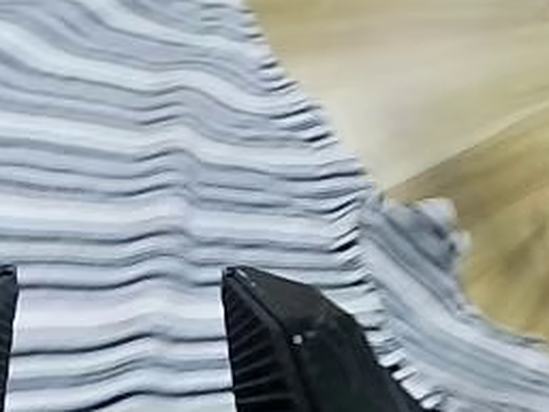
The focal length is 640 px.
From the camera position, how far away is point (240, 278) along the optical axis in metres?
0.094

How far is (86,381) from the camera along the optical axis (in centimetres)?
16.5

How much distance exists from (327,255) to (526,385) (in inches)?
4.13

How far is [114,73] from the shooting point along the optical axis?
0.252 meters

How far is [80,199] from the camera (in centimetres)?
20.1

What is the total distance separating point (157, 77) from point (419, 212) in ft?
0.480

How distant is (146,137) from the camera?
24.1cm

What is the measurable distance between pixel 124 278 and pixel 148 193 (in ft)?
0.132

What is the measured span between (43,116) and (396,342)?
159 millimetres

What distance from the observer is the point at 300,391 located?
0.067m

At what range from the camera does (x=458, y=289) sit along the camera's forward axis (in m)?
0.314

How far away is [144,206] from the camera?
0.717ft

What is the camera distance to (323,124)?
0.330 meters

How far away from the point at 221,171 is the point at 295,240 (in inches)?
1.58

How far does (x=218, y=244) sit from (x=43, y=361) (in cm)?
8.6

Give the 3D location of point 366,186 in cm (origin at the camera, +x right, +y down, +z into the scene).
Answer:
(4.1, -0.8, 32.0)

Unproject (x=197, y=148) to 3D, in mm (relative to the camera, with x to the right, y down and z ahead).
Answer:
(-31, -23, 258)

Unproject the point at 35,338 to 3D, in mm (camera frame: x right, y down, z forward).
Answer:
(-63, 35, 163)

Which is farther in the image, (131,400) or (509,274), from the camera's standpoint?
(509,274)
